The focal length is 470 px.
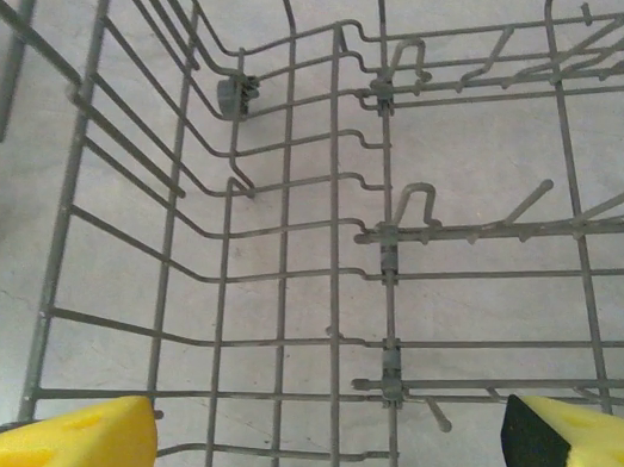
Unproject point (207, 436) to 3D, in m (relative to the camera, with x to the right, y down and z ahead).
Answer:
(-0.067, 0.130, 0.297)

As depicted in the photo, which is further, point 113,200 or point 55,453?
point 113,200

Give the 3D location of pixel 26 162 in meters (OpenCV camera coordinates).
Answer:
(-0.243, -0.060, 0.404)

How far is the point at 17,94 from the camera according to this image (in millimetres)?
434

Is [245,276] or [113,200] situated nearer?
[245,276]

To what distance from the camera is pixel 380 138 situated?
34.6 centimetres

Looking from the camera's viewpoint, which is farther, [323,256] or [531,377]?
[323,256]

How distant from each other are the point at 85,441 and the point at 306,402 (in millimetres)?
236

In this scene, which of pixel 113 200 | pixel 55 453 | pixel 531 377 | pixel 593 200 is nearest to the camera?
pixel 55 453

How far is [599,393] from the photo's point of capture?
247 mm

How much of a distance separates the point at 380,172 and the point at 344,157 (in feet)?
0.10

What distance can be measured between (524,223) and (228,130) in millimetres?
228

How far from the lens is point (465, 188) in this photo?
32.1 cm

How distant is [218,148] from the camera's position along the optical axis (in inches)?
14.56

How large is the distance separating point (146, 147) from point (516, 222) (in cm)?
28.7

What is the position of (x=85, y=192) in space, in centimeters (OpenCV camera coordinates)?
(-18.2, -3.3, 38.1)

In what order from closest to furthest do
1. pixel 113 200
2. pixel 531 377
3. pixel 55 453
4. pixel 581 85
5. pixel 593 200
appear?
pixel 55 453 < pixel 531 377 < pixel 593 200 < pixel 581 85 < pixel 113 200

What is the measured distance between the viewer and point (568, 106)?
0.33 meters

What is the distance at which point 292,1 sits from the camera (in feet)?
1.34

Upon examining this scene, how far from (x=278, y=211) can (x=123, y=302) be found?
0.427ft

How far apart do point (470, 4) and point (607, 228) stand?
211mm

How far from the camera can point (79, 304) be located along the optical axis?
347mm

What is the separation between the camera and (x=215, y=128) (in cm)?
37.7
